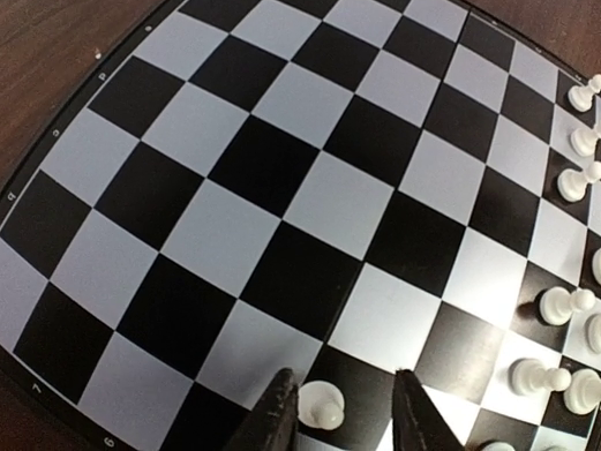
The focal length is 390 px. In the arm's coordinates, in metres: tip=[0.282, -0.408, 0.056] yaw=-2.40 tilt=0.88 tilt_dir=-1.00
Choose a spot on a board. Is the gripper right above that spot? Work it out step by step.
Board: at (300, 179)
Spot straight below the gripper: (330, 380)
Offset right in the image ≈ -0.013 m
Offset up in the image ≈ 0.070 m
Image right, in the arm's axes = (cos(yaw), sin(yaw)) = (cos(-2.40), sin(-2.40)) = (-0.737, -0.675)
Image up, in the arm's axes = (-sin(yaw), cos(yaw)) = (0.675, -0.737)
Move = offset right · image right + offset up · image up = -0.013 · (-0.737, -0.675) + 0.070 · (0.675, -0.737) = (0.057, -0.043) m
Target = tip + move = (0.282, -0.408) + (0.057, -0.043) = (0.339, -0.451) m
Distance to move = √(0.057² + (-0.043)²) = 0.071 m
Lined up (within 0.02 m)? 0.071 ≥ 0.02, so no
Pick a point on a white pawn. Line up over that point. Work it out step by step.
White pawn: at (575, 182)
Spot straight below the gripper: (330, 380)
Offset right in the image ≈ 0.113 m
Offset up in the image ≈ 0.079 m
Image right, in the arm's axes = (cos(yaw), sin(yaw)) = (cos(-2.40), sin(-2.40)) = (-0.737, -0.675)
Image up, in the arm's axes = (-sin(yaw), cos(yaw)) = (0.675, -0.737)
Move = offset right · image right + offset up · image up = 0.113 · (-0.737, -0.675) + 0.079 · (0.675, -0.737) = (-0.030, -0.134) m
Target = tip + move = (0.282, -0.408) + (-0.030, -0.134) = (0.252, -0.542) m
Distance to move = √((-0.030)² + (-0.134)²) = 0.137 m
Lined up to begin with (within 0.02 m)? 0.137 ≥ 0.02, so no
